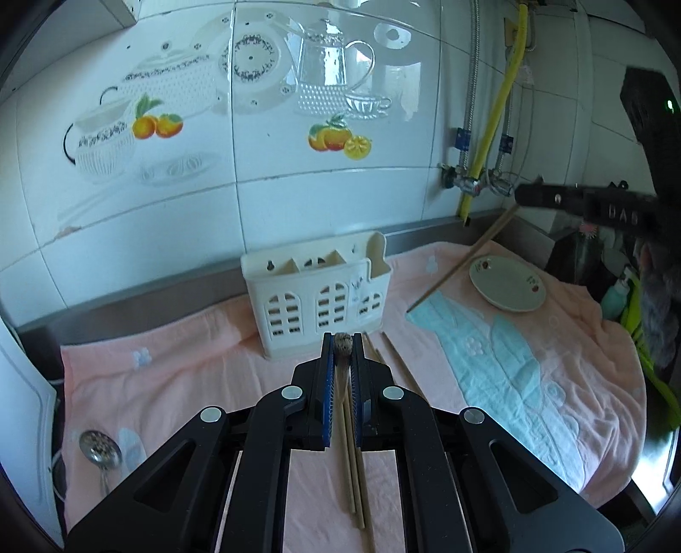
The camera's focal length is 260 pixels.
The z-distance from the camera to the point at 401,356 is 0.37 meters.
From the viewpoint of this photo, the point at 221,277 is 0.33 meters away.
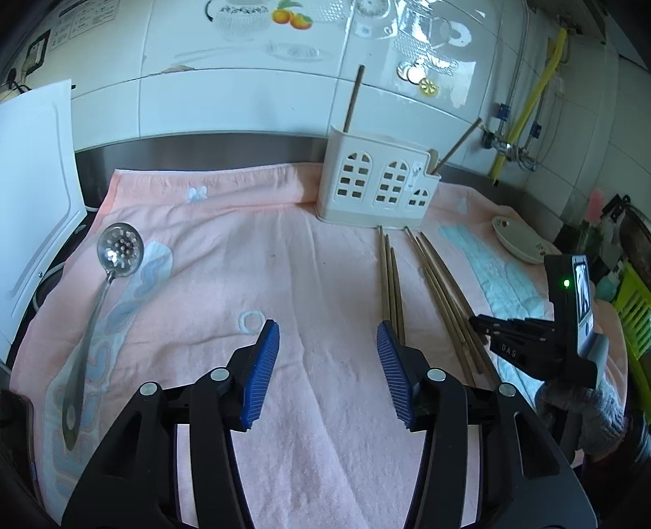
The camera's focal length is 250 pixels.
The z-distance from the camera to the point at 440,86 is 0.36 meters.
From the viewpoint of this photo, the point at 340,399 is 0.18 meters away.
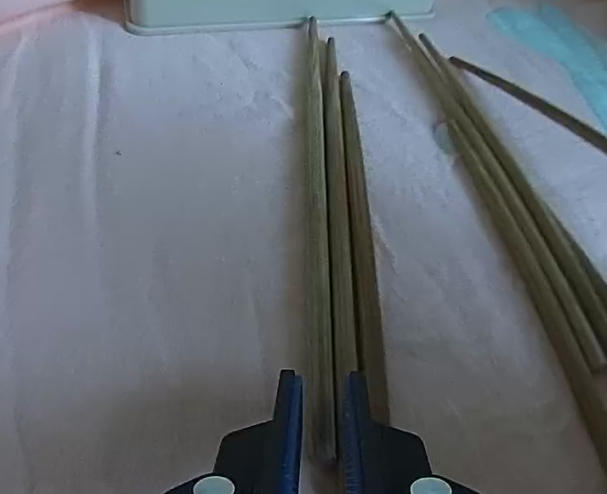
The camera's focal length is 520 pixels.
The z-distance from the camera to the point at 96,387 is 0.13 meters.
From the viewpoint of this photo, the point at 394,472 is 0.08 meters away.
